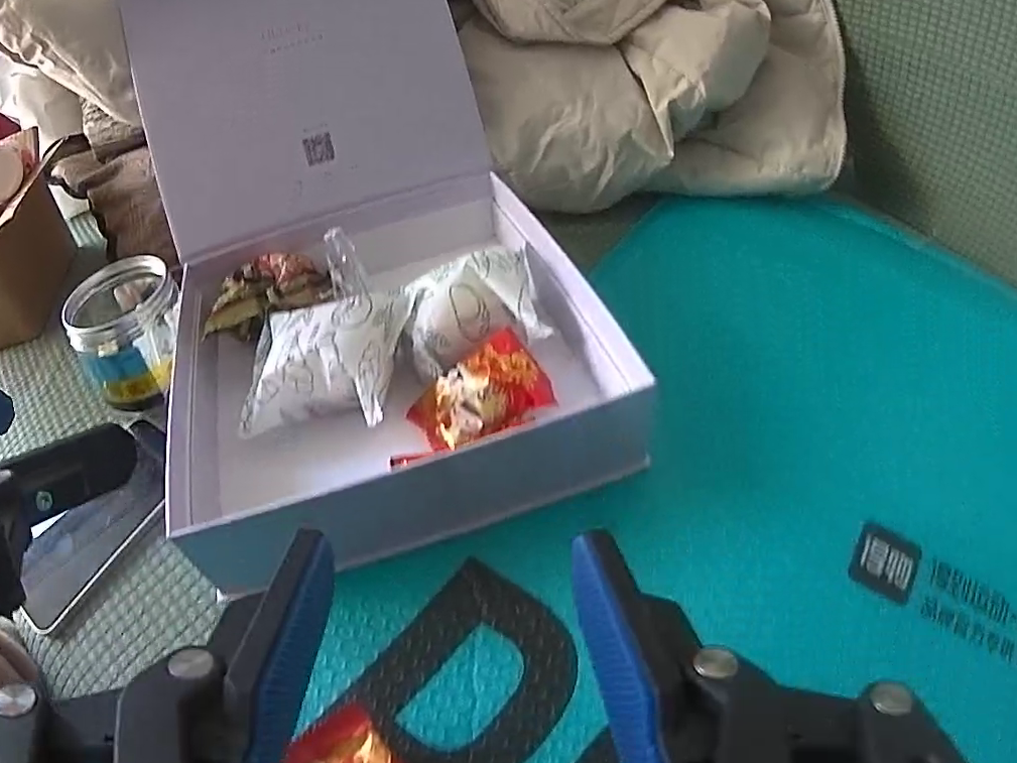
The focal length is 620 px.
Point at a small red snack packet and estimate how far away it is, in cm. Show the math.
Pixel: (498, 384)
Edge pixels: (430, 441), (535, 360)
Apparent size = √((535 - 430)² + (441 - 360)²) = 133 px
Actual size ≈ 6.8 cm
Depth = focal length × actual size / apparent size = 620 × 6.8 / 133 = 31.7 cm
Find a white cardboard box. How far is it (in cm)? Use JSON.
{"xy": [291, 38], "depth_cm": 37.5}
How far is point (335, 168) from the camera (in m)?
0.40
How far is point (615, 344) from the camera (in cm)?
29.3
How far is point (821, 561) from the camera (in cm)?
25.2
